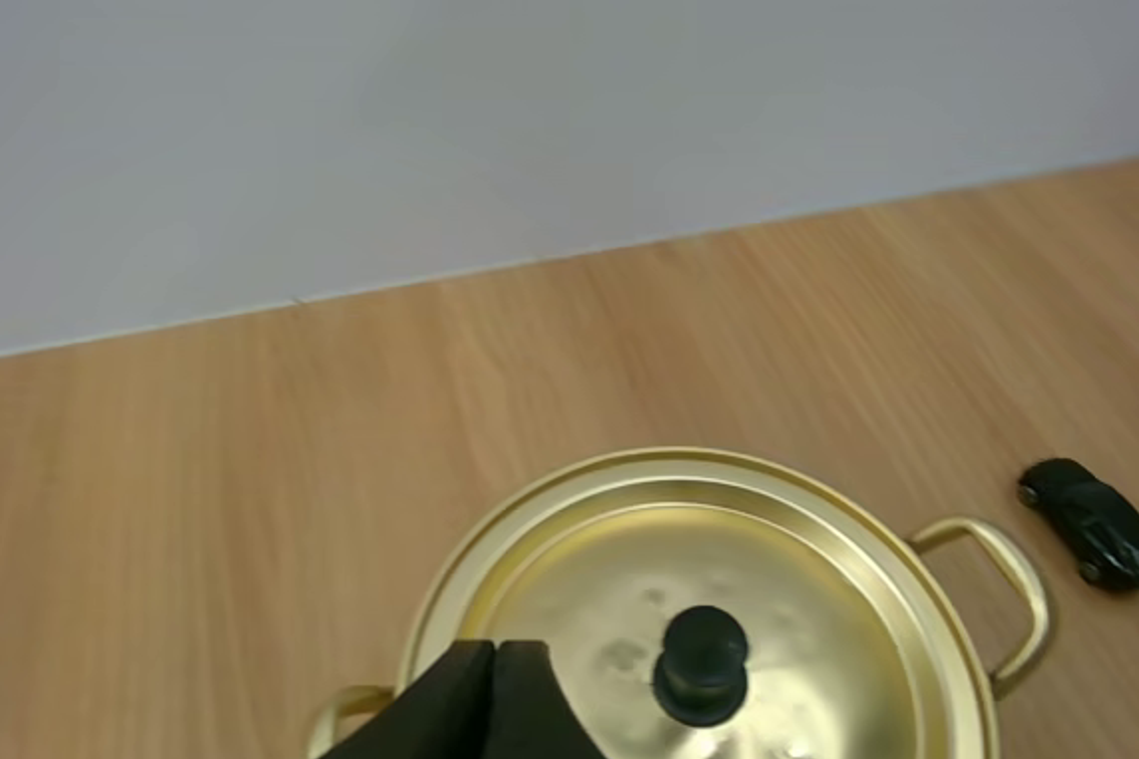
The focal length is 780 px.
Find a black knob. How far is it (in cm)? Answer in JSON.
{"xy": [699, 672], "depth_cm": 20.0}
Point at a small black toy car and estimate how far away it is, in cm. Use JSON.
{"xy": [1120, 556], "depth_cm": 31.5}
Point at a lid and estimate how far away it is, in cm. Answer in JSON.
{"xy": [765, 662], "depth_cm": 22.7}
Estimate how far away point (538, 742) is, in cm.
8.5
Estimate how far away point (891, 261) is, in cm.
44.9
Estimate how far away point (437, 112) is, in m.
0.362
